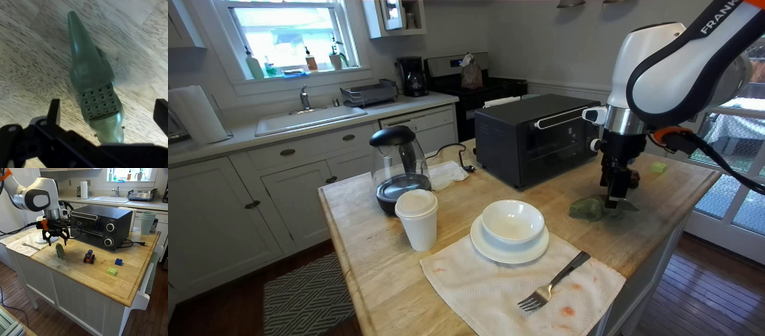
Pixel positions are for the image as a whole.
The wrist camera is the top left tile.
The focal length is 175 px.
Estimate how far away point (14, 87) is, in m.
0.215
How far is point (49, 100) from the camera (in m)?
0.221
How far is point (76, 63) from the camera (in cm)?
15.6
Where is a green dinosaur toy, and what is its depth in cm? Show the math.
Position in the image: (91, 75)
Endpoints: (72, 85), (113, 71)
Span in pixels = sqrt((113 - 72)**2 + (85 - 71)**2) = 43 px
Actual span ~ 4.0 cm
Distance = focal length * actual span / span in pixels = 175 * 4.0 / 43 = 16.3 cm
